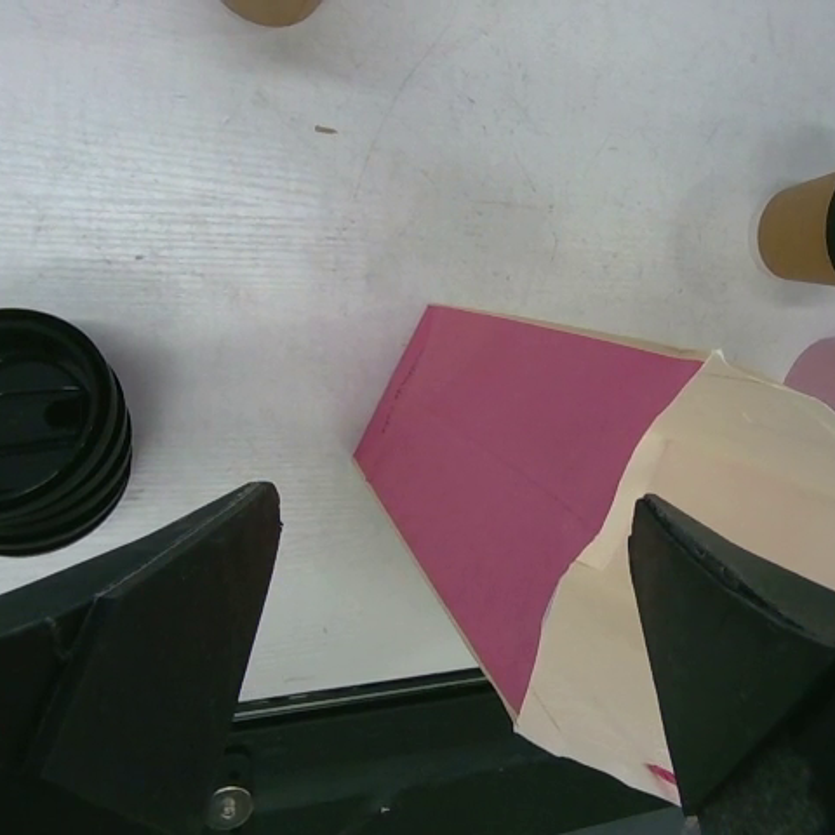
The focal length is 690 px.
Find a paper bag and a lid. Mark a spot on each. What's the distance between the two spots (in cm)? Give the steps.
Paper bag: at (515, 444), depth ≈ 23.1 cm
Lid: at (23, 407), depth ≈ 29.0 cm
Difference across the image ≈ 20.8 cm
Depth difference = 29.0 − 23.1 = 5.9 cm
Straight-line distance = √(difference across the image² + depth difference²) = √(20.8² + 5.9²) = 21.6 cm
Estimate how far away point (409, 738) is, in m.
0.473
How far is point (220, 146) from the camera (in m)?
0.367
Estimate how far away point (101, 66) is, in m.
0.342
